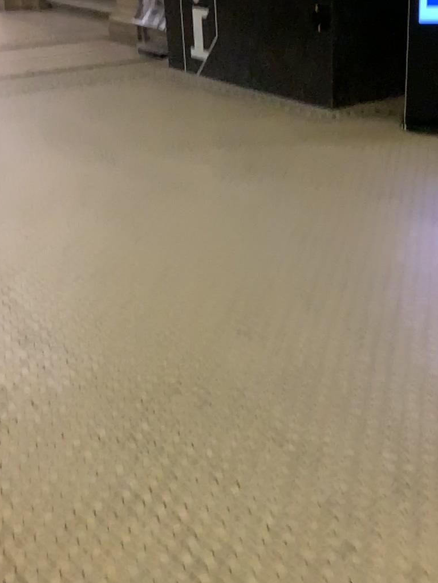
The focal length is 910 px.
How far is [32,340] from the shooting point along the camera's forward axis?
10.6 feet

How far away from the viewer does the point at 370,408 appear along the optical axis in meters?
2.71

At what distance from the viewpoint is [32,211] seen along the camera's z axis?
4600 mm

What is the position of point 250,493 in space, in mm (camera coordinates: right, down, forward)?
(82, 527, 2352)

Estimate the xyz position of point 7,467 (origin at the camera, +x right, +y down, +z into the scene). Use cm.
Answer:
(-58, 49, 252)

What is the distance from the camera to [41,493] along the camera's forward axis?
2.40m

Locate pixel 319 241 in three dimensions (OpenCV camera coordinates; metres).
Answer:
(0.45, -0.22, 4.04)

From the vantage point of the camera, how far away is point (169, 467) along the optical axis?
2.48 metres

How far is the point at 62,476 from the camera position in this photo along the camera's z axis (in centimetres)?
247

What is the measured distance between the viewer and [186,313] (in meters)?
3.38

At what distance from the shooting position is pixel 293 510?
7.46 ft

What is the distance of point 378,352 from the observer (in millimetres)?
3027
